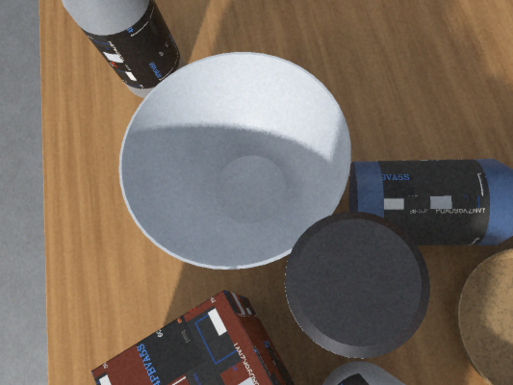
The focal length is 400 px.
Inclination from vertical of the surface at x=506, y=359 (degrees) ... 90
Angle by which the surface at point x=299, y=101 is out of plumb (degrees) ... 24
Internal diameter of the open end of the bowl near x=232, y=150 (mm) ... 132
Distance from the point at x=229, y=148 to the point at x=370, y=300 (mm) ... 187
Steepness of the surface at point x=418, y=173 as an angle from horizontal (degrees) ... 24
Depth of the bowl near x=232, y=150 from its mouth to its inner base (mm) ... 71
